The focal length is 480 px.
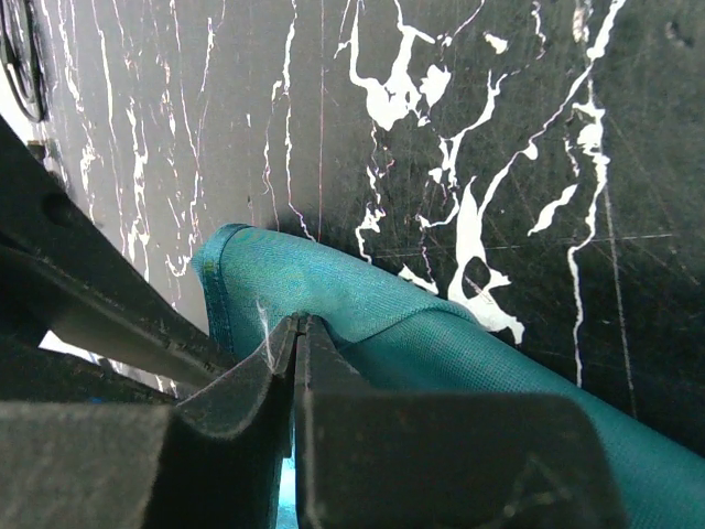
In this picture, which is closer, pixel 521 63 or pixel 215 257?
pixel 521 63

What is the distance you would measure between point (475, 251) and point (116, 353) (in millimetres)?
107

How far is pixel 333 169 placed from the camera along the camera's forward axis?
5.19 inches

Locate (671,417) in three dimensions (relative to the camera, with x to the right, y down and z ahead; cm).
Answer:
(5.2, 2.5, 8.1)

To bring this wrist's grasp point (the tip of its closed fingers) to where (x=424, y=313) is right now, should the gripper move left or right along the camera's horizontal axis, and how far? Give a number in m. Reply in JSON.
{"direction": "right", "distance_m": 0.034}

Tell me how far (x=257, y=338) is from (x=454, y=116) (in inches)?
3.71

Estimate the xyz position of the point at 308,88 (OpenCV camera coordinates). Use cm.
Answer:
(-1.2, -4.9, 13.2)

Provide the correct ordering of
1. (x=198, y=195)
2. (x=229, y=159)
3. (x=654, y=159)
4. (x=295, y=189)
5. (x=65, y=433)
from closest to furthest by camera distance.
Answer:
(x=65, y=433) < (x=654, y=159) < (x=295, y=189) < (x=229, y=159) < (x=198, y=195)

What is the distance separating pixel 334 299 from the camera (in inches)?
5.02

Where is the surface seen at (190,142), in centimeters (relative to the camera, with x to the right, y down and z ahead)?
(-6.9, -5.2, 19.9)

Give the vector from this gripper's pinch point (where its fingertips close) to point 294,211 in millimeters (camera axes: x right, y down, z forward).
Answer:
(-1, -36, 3)

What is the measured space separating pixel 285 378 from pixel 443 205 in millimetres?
51

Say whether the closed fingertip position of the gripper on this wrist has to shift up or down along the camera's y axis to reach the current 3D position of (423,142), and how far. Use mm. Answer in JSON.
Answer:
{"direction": "up", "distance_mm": 46}

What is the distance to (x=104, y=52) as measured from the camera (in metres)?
0.259

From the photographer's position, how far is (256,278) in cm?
14.7

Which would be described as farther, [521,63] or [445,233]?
[445,233]

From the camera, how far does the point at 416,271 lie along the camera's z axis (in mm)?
117

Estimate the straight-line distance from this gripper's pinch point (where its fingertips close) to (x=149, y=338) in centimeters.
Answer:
4.4

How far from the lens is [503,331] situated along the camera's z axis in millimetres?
102

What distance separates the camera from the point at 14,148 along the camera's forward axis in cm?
10.0

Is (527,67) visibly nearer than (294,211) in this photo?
Yes

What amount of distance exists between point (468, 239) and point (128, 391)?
0.288ft

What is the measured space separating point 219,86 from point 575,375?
0.146 meters

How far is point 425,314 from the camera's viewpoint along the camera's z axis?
0.361ft

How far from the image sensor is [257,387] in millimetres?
87

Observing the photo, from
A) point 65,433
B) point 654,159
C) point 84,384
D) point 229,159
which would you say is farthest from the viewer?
point 229,159

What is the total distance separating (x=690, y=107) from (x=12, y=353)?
128mm
